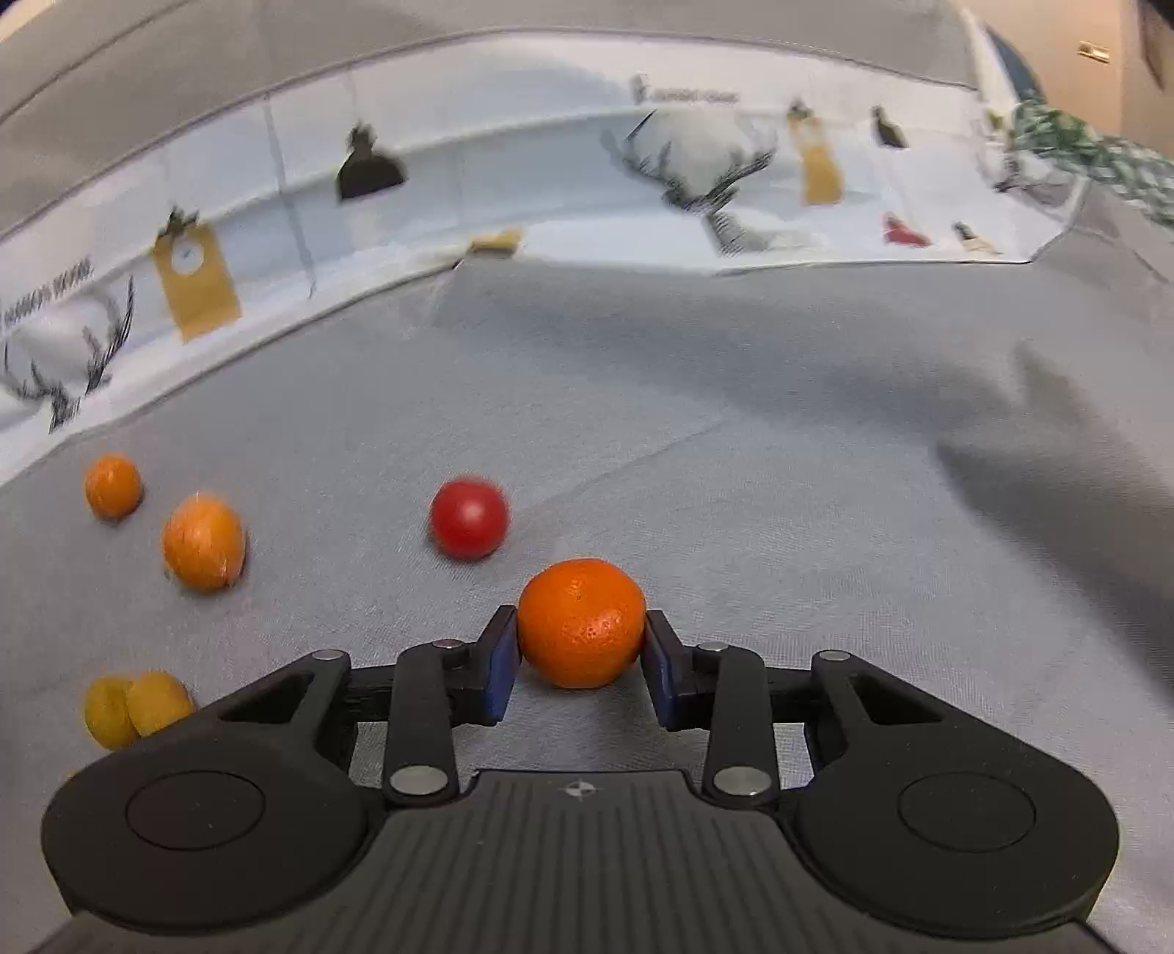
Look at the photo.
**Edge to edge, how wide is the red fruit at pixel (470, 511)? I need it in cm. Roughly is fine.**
3 cm, roughly.

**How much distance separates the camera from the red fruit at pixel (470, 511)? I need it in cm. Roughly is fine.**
Roughly 20 cm.

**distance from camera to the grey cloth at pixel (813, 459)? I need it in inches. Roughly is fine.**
Somewhere near 9 in.

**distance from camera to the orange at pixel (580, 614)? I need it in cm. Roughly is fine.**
It's about 13 cm away.

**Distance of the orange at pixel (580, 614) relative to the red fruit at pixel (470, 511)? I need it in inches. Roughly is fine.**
I get 3 in.

